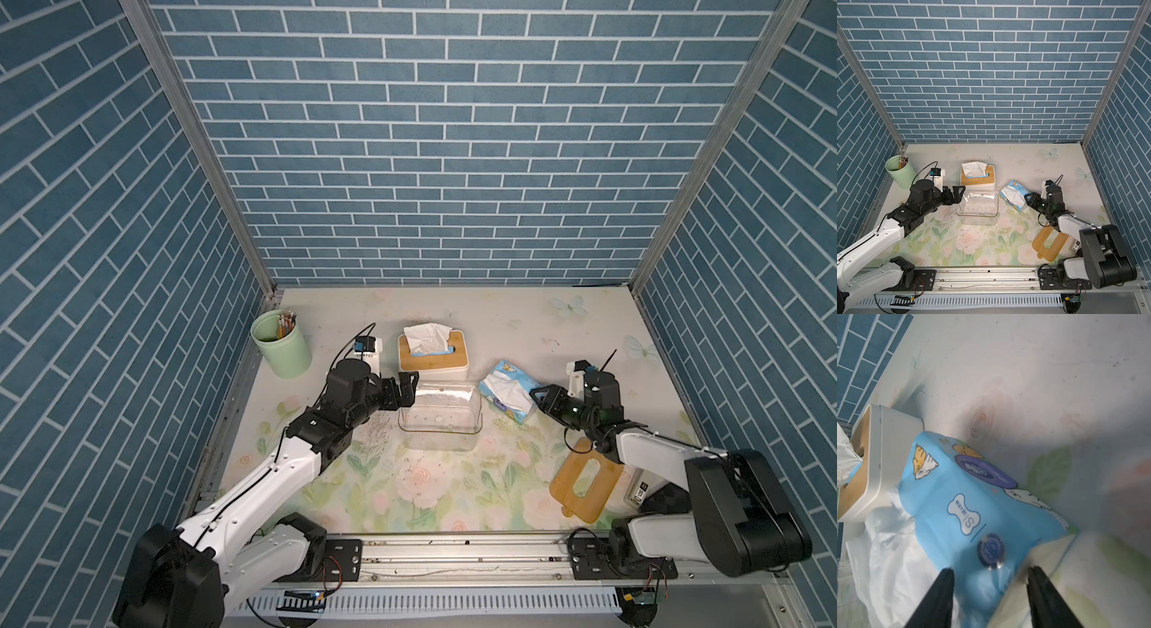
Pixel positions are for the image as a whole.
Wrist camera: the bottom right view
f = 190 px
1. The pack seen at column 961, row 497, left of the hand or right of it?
left
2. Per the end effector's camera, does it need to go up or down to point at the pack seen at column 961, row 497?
up
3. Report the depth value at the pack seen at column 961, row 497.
~9.7cm
